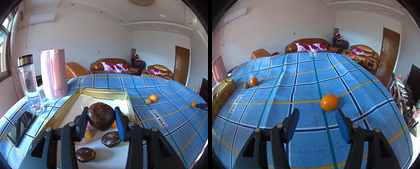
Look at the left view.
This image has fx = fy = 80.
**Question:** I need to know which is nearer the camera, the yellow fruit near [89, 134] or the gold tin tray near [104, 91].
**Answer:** Pretty sure it's the yellow fruit.

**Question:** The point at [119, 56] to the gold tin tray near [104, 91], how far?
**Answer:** I get 3.69 m.

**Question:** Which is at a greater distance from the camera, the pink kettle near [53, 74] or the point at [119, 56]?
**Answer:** The farther one is the point at [119, 56].

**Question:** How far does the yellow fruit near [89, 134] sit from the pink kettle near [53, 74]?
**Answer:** Looks like 0.26 m.

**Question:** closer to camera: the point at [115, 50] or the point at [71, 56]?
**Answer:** The point at [71, 56], I think.

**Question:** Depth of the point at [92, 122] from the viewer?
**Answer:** Close to 0.09 m.

